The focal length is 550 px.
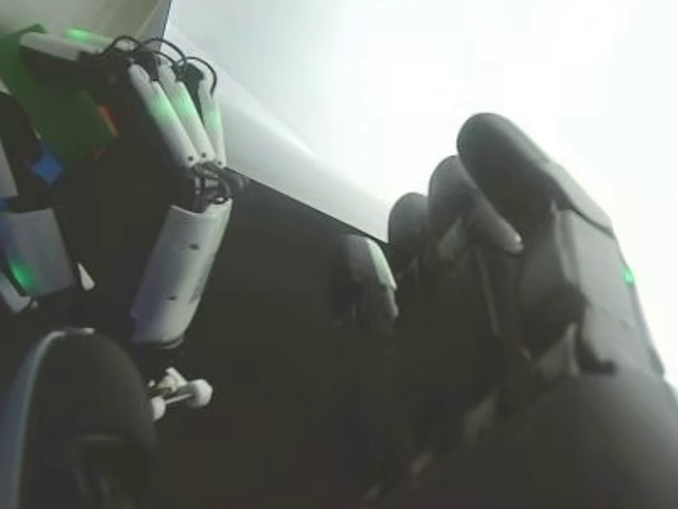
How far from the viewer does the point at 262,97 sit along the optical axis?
53.1cm

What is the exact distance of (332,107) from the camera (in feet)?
1.692

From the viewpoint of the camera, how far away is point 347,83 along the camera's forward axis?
0.493 m

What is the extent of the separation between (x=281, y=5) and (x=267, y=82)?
2.91 inches

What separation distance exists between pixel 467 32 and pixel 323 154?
18.7 cm

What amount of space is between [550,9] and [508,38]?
0.036 m

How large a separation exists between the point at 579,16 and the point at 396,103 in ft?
0.534

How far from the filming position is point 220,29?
49.5 centimetres

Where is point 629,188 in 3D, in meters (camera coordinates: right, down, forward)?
(0.261, -0.060, 0.477)

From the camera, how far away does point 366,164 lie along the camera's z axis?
55.2 centimetres

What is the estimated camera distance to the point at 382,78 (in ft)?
1.568

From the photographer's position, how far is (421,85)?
0.471 meters

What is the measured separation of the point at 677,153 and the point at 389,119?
247 millimetres

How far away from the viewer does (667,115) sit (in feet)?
1.382

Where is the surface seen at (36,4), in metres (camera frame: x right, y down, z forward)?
(-0.149, -0.124, 0.300)

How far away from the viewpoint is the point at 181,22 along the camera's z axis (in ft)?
1.649

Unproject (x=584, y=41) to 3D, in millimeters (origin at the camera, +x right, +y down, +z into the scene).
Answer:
(183, -159, 404)
